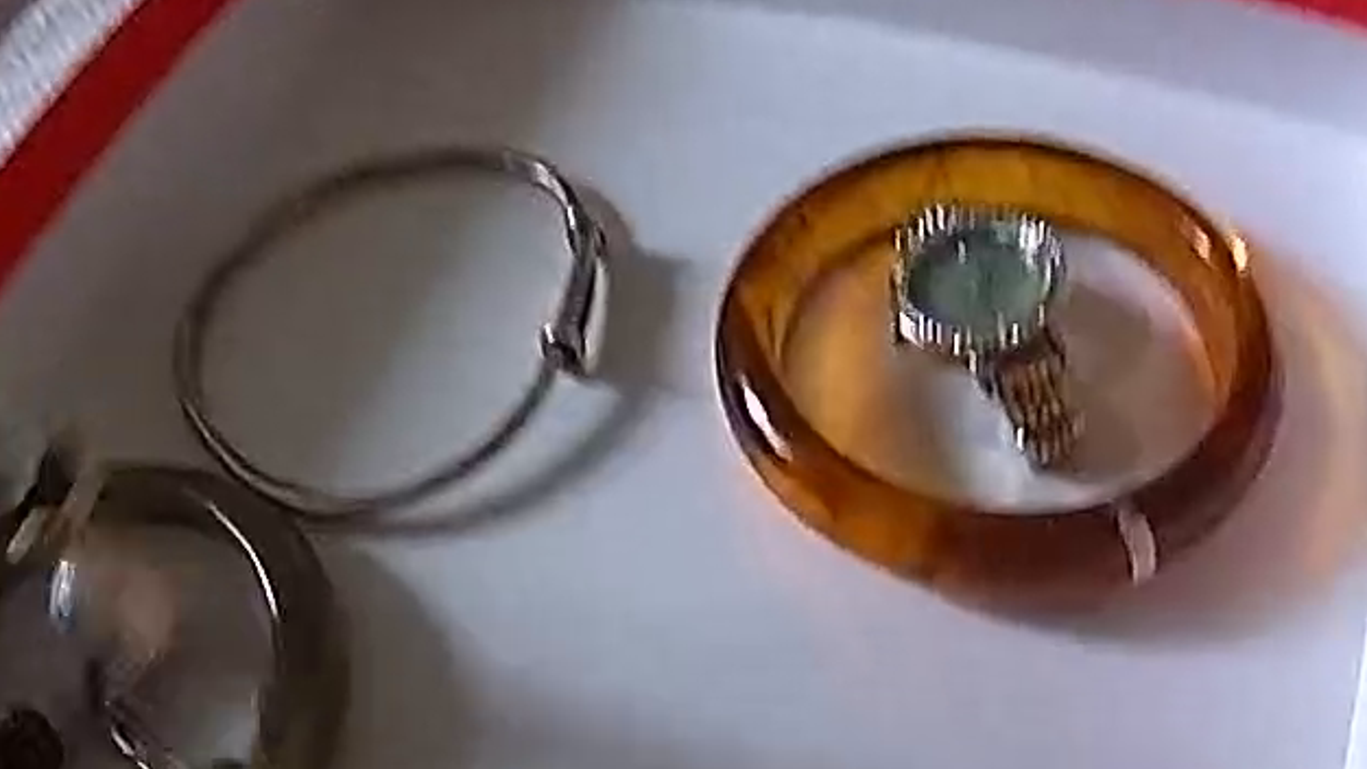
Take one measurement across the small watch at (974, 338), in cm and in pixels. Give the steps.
True size ≈ 2.0 cm
Opposite edges: (902, 346), (1052, 331)
Size in pixels = √((1052 − 902)² + (346 − 331)²) = 151 px
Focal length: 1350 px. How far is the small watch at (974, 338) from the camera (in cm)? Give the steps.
Depth = focal length × true size / size in pixels = 1350 × 2.0 / 151 = 17.9 cm
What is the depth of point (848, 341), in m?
0.18
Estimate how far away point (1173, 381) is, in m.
0.18
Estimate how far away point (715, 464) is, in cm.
18.2
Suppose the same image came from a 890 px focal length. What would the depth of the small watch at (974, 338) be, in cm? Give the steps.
Depth = focal length × true size / size in pixels = 890 × 2.0 / 151 = 11.8 cm
